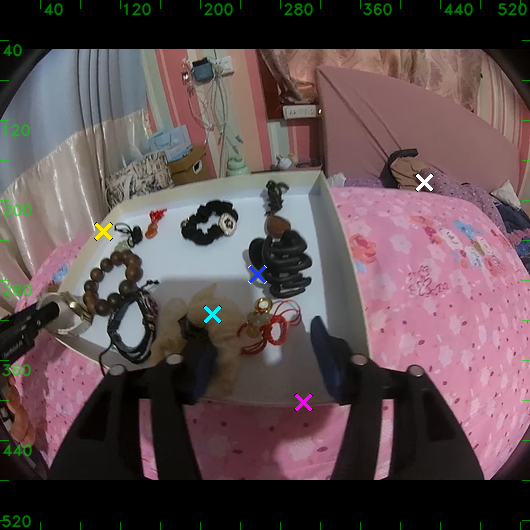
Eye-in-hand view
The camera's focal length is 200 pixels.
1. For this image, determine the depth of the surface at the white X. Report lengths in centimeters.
The surface at the white X sits about 58.4 cm away.
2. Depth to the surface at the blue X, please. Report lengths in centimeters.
17.8 cm, roughly.
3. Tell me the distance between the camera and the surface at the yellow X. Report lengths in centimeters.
Roughly 24.3 cm.
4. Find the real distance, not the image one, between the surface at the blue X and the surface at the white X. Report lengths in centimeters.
My estimate is 83.7 cm.
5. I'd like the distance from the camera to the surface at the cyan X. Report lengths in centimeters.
Its depth is about 11.6 cm.
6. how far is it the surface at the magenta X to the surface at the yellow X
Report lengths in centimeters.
I get 34.1 cm.
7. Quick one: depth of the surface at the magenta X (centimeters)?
Somewhere near 10.6 cm.
